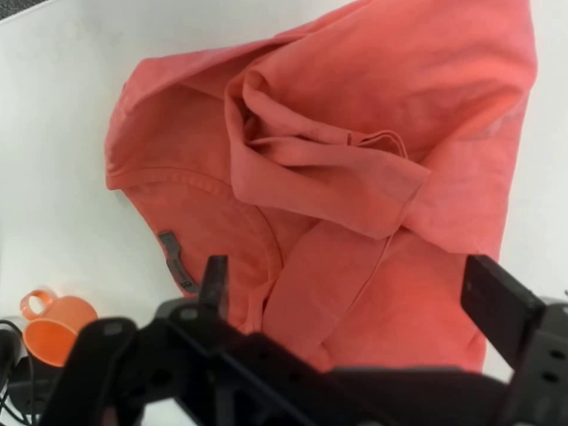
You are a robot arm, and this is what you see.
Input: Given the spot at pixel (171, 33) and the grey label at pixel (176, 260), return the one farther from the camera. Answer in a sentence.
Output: Of the spot at pixel (171, 33) and the grey label at pixel (176, 260), the one farther from the camera is the grey label at pixel (176, 260).
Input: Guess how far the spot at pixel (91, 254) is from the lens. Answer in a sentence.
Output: The distance from the camera to the spot at pixel (91, 254) is 15.2 in.
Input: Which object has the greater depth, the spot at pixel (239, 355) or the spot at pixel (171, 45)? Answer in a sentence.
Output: Between the spot at pixel (239, 355) and the spot at pixel (171, 45), the object deeper in the scene is the spot at pixel (171, 45).
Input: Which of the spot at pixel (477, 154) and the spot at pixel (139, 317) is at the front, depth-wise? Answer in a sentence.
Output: Looking at the spot at pixel (477, 154) and the spot at pixel (139, 317), what sits nearer the lens is the spot at pixel (477, 154).
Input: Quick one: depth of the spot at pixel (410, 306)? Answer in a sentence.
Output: The estimated depth of the spot at pixel (410, 306) from the camera is 13.3 in.
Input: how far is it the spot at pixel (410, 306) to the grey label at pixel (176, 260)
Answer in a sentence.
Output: The Euclidean distance from the spot at pixel (410, 306) to the grey label at pixel (176, 260) measures 7.6 in.
